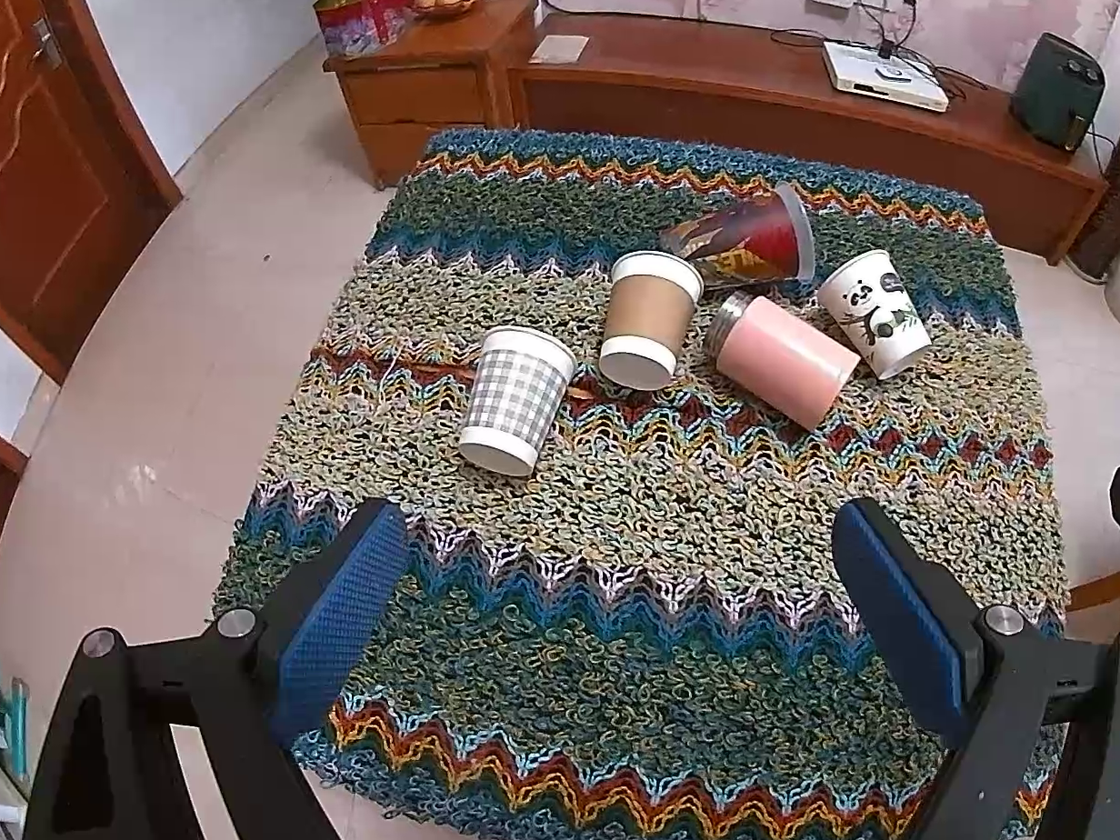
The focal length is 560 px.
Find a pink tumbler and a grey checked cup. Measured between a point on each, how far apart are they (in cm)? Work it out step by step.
Pink tumbler: at (781, 358), depth: about 37.0 cm
Grey checked cup: at (517, 399), depth: about 35.4 cm
Offset in the image plane: about 17.7 cm
Depth offset = 37.0 - 35.4 = 1.6 cm
Distance = sqrt(offset in the image plane^2 + depth offset^2) = sqrt(17.7^2 + 1.6^2) = 17.8 cm
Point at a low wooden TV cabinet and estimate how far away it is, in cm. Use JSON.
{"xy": [795, 97], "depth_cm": 121.9}
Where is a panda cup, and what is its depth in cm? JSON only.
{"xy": [874, 313], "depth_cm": 39.2}
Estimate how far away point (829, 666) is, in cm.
30.1
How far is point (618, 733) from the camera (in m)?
0.286
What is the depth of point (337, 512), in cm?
36.9
